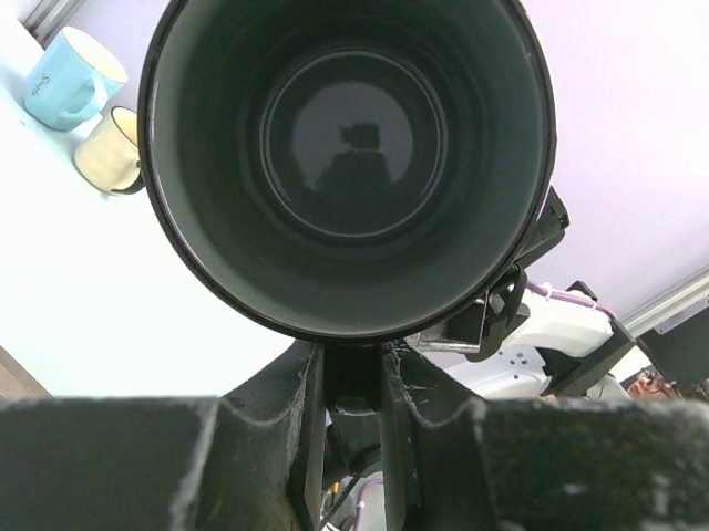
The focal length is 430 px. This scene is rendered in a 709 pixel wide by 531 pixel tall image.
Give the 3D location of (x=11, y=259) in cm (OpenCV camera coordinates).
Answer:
(-32.4, -0.9, 40.0)

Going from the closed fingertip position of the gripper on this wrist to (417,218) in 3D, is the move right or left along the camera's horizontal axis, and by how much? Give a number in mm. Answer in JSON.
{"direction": "right", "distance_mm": 19}

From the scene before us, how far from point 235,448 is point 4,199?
21.03 inches

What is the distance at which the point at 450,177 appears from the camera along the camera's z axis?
0.401ft

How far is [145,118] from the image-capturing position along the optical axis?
9.1 centimetres

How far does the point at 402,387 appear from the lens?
0.271 feet

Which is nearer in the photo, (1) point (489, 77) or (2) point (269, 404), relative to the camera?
(2) point (269, 404)

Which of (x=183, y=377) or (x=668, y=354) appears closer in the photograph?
(x=183, y=377)

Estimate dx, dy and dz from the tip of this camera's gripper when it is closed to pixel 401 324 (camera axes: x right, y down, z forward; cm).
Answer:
(1.2, -0.5, -5.0)

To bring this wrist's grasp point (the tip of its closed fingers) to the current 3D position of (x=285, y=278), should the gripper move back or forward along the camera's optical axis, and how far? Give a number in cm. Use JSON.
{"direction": "back", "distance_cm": 3.6}

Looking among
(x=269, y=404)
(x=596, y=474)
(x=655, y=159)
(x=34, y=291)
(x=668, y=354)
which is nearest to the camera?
(x=596, y=474)

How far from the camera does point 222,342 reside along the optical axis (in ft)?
1.911

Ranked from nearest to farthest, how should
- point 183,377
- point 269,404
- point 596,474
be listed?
1. point 596,474
2. point 269,404
3. point 183,377

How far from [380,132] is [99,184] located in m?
0.566

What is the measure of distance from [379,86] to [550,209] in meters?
0.205

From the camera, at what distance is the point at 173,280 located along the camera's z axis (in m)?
0.582

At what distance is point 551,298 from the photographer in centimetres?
43.7

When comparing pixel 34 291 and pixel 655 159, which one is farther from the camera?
pixel 655 159

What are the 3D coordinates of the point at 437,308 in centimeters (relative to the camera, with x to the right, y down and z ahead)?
(1.8, 0.9, 9.9)

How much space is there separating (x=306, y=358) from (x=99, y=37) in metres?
0.867

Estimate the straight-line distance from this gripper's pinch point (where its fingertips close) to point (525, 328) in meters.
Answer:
0.299

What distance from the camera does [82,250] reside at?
0.480 m

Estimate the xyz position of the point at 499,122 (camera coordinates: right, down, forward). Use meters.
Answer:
(0.034, -0.036, 0.105)

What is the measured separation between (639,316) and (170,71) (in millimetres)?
873

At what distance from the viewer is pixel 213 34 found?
3.79 inches

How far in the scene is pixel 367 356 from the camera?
0.111m

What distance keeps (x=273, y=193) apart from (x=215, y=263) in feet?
0.113
